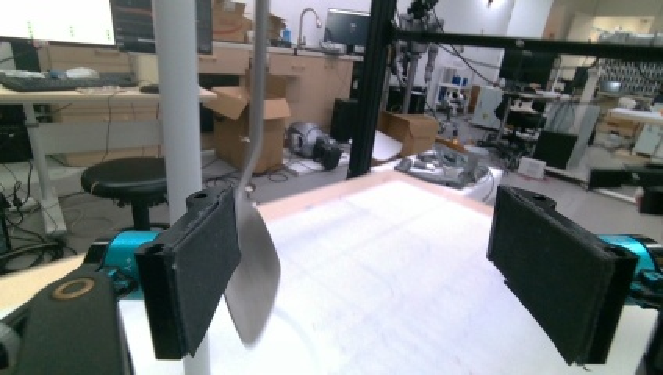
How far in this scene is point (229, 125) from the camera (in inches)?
94.62

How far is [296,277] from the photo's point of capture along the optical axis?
1.373 feet

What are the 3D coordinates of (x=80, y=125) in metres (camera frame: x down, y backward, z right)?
(-0.298, -1.630, -1.217)

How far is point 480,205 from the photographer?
69.8 cm

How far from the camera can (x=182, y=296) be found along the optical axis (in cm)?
6.4

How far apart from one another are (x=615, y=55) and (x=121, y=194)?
57.57 inches

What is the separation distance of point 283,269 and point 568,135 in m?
3.46

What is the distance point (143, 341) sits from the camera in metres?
0.30

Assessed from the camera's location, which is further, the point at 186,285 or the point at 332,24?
the point at 332,24

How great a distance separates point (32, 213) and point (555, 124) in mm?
4036

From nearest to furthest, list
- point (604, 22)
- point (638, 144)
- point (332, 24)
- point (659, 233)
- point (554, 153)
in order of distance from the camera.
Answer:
point (659, 233) < point (554, 153) < point (332, 24) < point (638, 144) < point (604, 22)

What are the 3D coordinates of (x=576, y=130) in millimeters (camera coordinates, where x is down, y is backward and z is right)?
(-528, -3128, 2273)

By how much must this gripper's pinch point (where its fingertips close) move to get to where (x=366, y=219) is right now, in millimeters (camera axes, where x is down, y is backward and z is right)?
(48, -466, 50)

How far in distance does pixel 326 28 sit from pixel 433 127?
5.219 ft

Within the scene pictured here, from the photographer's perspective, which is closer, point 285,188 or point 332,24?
point 285,188

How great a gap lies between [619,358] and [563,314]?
0.41 metres

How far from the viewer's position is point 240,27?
272.6 centimetres

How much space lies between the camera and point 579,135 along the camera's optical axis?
10.228 ft

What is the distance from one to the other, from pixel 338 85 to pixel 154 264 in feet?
11.72

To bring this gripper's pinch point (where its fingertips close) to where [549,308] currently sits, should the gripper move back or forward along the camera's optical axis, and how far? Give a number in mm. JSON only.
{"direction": "back", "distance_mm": 39}

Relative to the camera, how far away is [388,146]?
2.71m

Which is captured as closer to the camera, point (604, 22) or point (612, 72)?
point (612, 72)

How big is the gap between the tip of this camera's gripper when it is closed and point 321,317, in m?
0.28

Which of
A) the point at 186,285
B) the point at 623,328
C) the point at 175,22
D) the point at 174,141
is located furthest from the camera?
the point at 623,328

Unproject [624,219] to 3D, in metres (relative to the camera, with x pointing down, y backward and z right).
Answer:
(0.224, -2.330, 2.030)

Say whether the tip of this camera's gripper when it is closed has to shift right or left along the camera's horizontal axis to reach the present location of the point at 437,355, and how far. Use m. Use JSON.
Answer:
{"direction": "right", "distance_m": 0.094}

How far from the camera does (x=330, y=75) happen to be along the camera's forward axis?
334.8 cm
